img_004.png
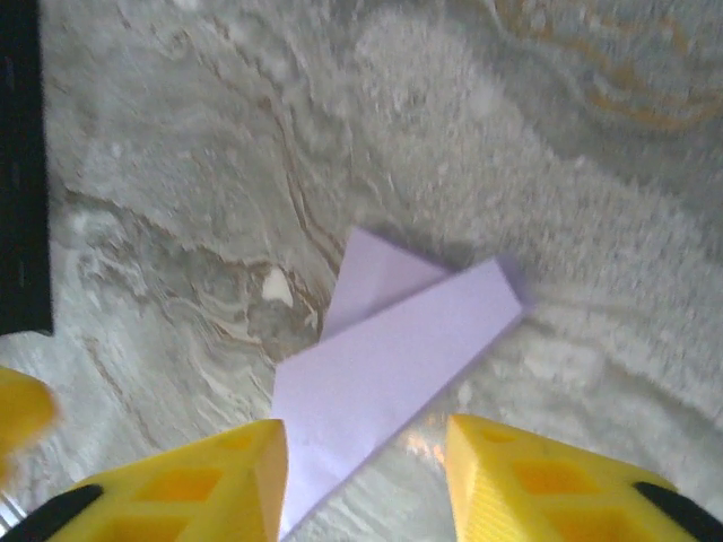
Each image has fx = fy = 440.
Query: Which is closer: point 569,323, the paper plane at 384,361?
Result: point 569,323
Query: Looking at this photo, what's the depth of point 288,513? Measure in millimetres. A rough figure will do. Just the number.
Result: 219
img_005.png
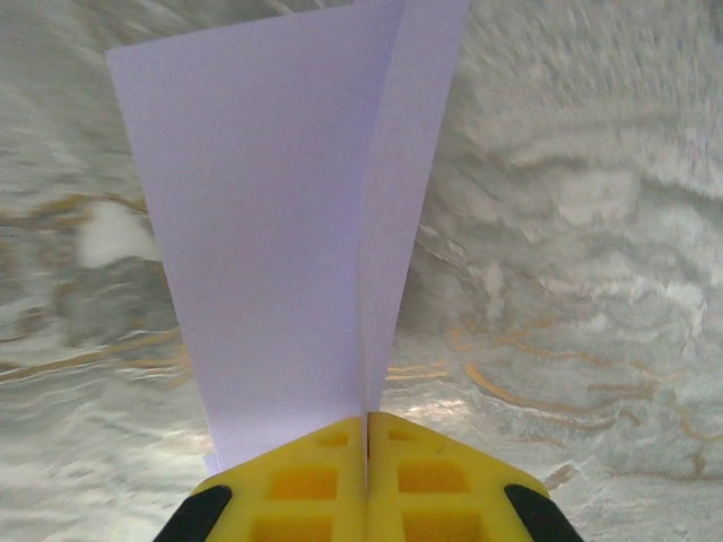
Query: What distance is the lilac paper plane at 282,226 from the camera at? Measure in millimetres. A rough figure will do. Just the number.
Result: 121
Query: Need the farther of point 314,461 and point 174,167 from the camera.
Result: point 174,167
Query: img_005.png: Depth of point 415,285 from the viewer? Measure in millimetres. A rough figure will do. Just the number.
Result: 126
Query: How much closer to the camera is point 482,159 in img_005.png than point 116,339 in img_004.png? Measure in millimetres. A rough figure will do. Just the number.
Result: 200
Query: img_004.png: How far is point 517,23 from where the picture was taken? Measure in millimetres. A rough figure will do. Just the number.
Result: 147
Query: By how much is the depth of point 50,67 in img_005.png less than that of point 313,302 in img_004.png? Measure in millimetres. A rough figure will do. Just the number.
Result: 98
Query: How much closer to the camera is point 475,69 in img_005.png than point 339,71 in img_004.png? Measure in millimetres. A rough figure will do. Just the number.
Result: 75
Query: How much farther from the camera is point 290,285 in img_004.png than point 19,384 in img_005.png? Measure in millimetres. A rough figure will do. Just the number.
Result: 91
